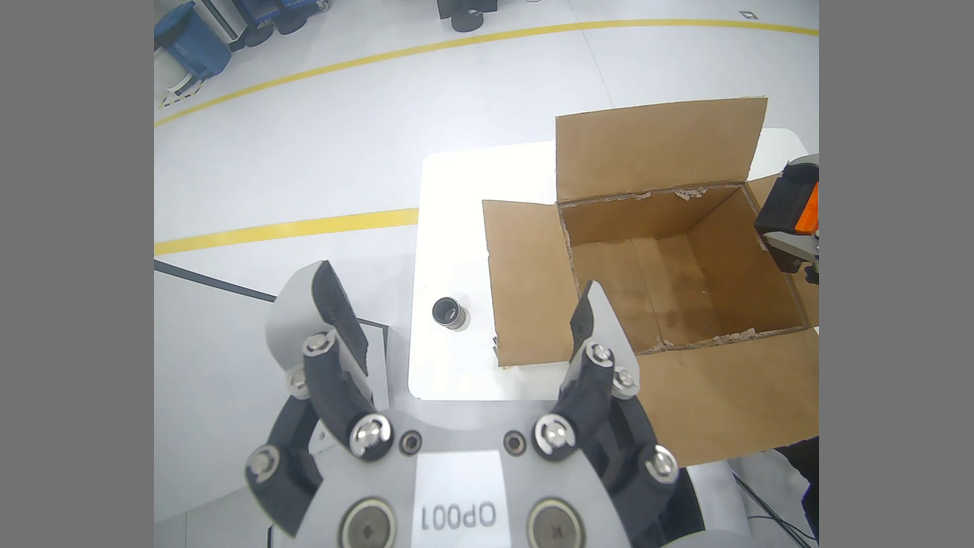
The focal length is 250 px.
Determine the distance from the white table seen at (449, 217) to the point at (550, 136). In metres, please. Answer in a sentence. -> I'd say 1.16 m.
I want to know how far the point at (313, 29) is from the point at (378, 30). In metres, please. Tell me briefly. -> 0.81 m or so.
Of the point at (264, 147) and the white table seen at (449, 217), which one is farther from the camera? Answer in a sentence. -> The farther one is the point at (264, 147).
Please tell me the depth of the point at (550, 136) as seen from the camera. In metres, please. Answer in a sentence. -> I'd estimate 1.40 m.
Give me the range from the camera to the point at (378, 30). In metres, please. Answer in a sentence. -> The point at (378, 30) sits about 2.00 m away.
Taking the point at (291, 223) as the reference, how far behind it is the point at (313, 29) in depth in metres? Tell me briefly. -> Looks like 0.80 m.
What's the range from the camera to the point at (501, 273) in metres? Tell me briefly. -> Estimated at 0.32 m.
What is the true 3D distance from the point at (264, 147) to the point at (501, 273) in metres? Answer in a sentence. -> I get 2.16 m.
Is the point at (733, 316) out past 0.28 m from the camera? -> Yes
